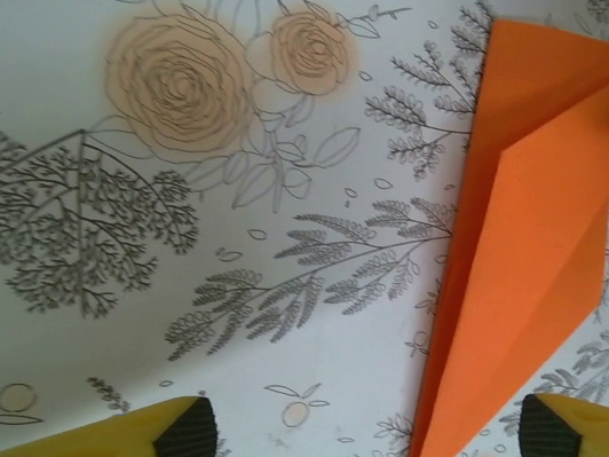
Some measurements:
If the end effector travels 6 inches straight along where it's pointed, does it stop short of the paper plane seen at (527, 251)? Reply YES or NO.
NO
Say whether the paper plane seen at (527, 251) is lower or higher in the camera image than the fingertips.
higher
